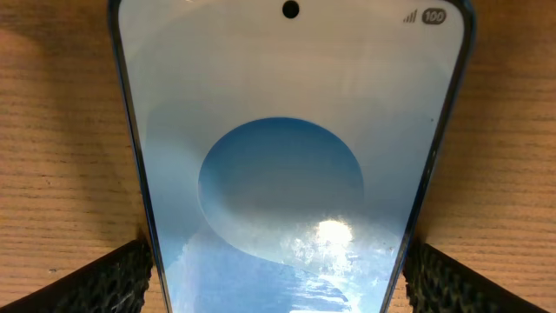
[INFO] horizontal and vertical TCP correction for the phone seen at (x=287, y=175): 0.3cm to the right; 3.6cm up
